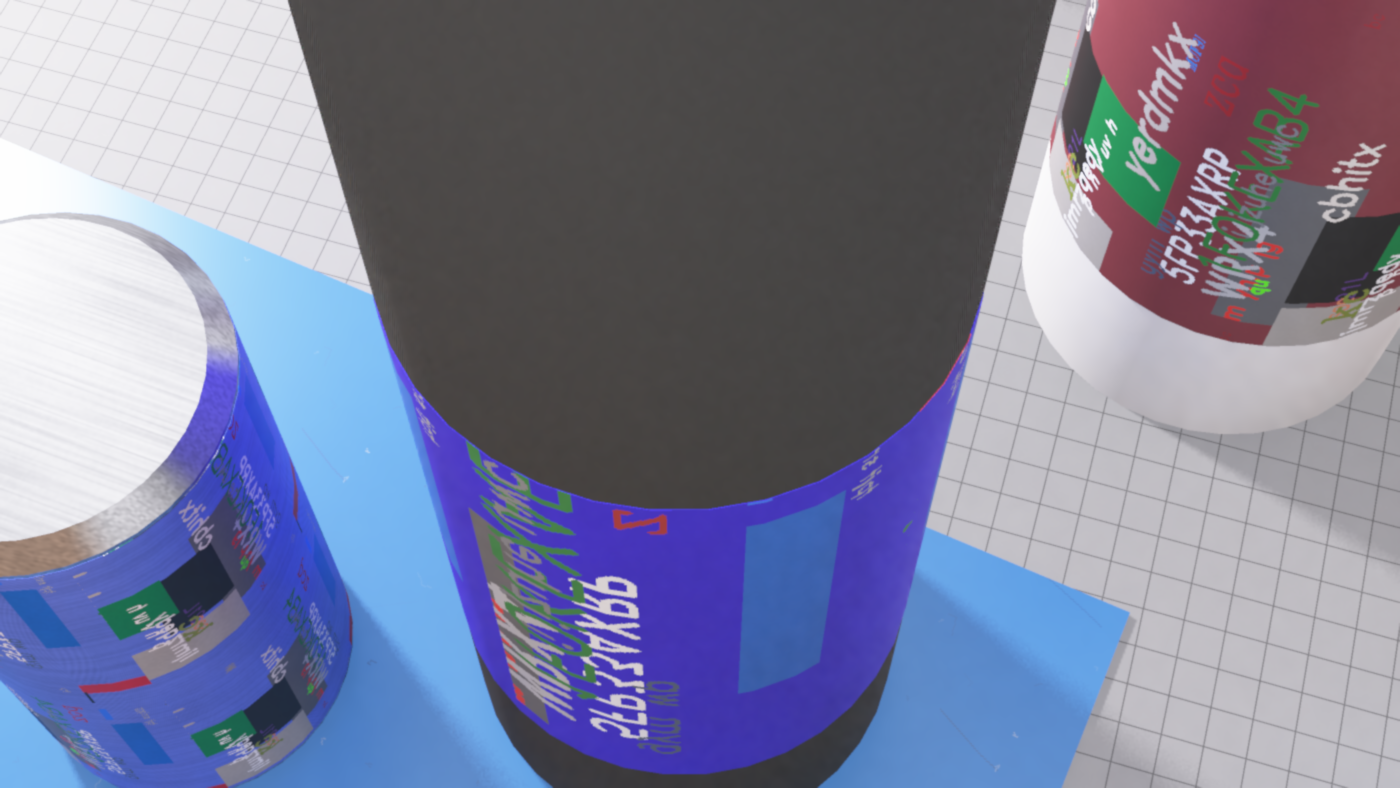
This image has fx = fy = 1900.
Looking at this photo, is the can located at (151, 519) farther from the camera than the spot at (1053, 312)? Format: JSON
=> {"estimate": false}
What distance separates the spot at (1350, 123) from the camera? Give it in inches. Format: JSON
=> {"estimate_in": 13.0}
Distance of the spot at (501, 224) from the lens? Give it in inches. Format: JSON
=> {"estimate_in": 7.8}
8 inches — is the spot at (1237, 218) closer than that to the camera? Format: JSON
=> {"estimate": false}
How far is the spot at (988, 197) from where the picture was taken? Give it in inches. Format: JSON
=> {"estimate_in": 8.7}
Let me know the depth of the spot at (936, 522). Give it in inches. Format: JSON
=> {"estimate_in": 16.6}
